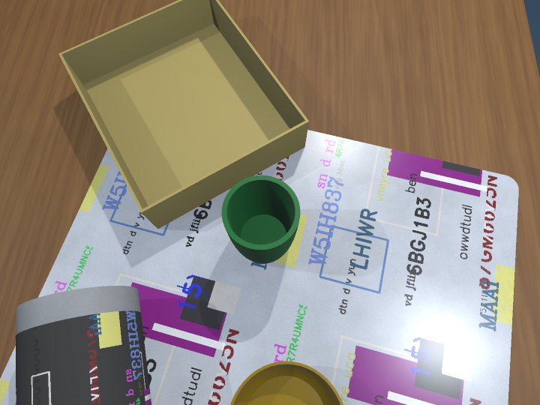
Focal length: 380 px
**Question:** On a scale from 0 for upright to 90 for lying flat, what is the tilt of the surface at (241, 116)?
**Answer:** Roughly 90°.

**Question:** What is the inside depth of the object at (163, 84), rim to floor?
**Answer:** Roughly 37 millimeters.

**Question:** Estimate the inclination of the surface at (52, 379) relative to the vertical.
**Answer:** Roughly 87°.

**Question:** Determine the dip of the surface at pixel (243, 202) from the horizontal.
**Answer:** Roughly 88°.

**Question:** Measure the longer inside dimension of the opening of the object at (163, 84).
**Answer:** Roughly 151 millimeters.

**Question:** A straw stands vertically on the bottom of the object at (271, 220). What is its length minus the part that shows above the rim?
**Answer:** Roughly 59 millimeters.

